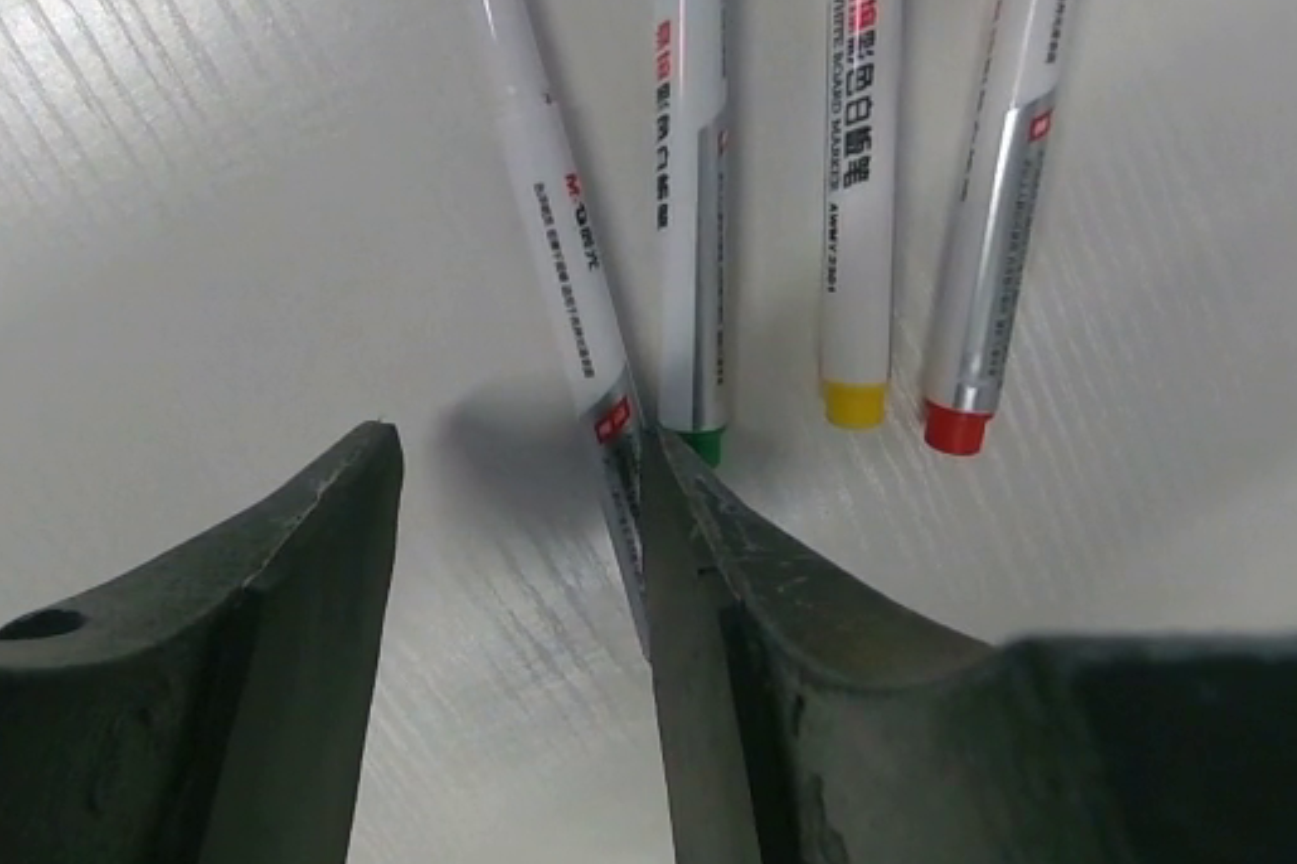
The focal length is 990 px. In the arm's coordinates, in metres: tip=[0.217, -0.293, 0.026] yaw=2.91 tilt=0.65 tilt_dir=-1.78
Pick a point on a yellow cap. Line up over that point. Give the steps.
Yellow cap: pixel (855, 409)
Going straight down, the gripper lands at: (569, 426)
Gap right in the picture ≈ 0.044 m
Gap up in the picture ≈ 0.005 m
Picture right, in the arm's axes = (cos(yaw), sin(yaw)) = (cos(2.91), sin(2.91)) = (-0.973, 0.230)
Picture up, in the arm's axes = (-sin(yaw), cos(yaw)) = (-0.230, -0.973)
Move = gap right × picture right + gap up × picture up = 0.044 × (-0.973, 0.230) + 0.005 × (-0.230, -0.973) = (-0.044, 0.005) m
New position = tip + move = (0.217, -0.293) + (-0.044, 0.005) = (0.173, -0.288) m
Length of the move = √((-0.044)² + 0.005²) = 0.044 m
Lined up to begin with (within 0.02 m)? 0.044 ≥ 0.02, so no
